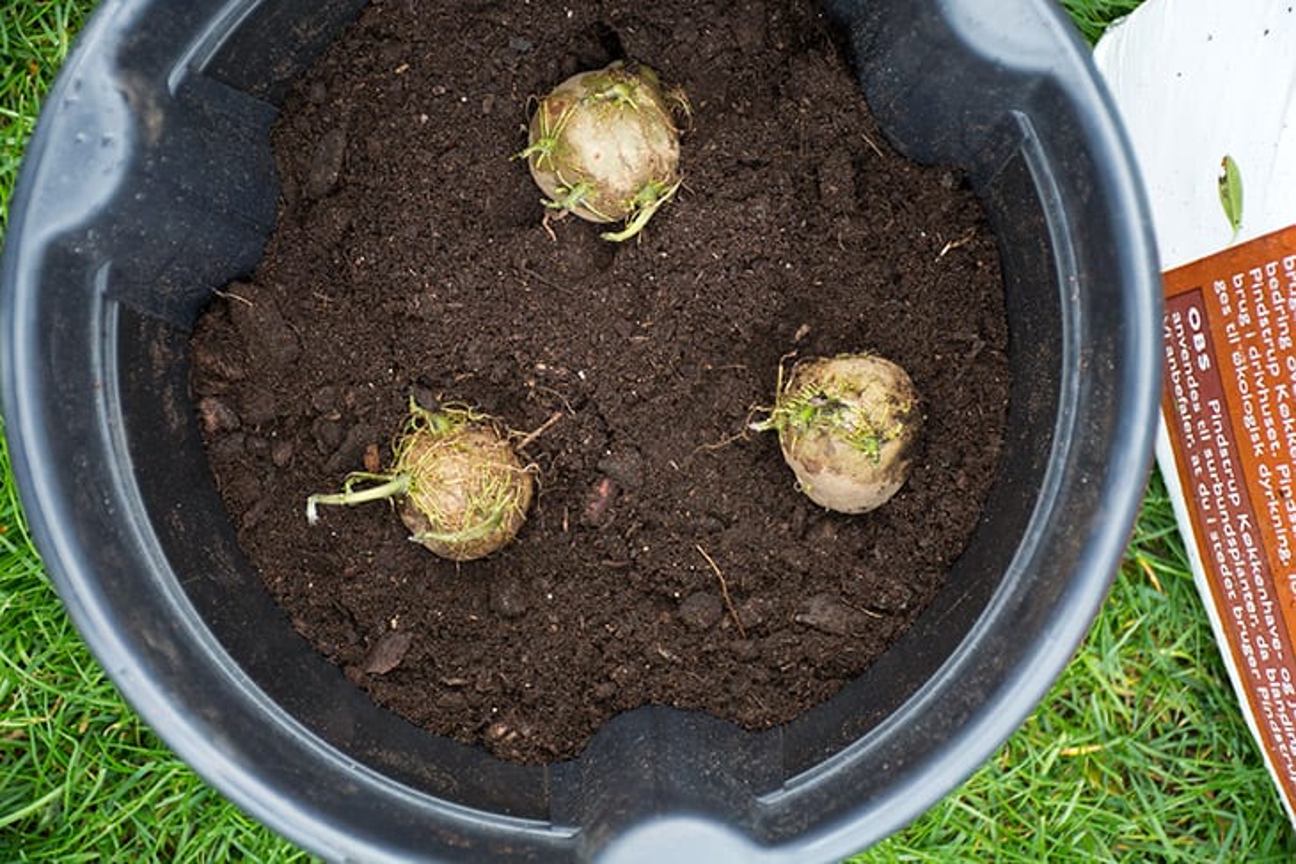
Figure out the length of the potato sprout at (448, 483). About 7.3 cm.
Where along the depth axis is the pale potato skin at (860, 410), counting from the camera? Roughly 59.4 cm.
Need to know how long the twig in soil at (723, 589) is before moving on. Around 3.6 cm, longest side.
Compute the norm of the vector from the twig in soil at (723, 589) to the potato sprout at (448, 483). It comes to 10.2 cm.
Any idea how wide the potato sprout at (448, 483) is? I'd say 5.0 cm.
How much is the width of the pale potato skin at (860, 410)? I'd estimate 4.5 cm.
Distance of the twig in soil at (723, 589) from the lens? 63.0 cm, roughly.
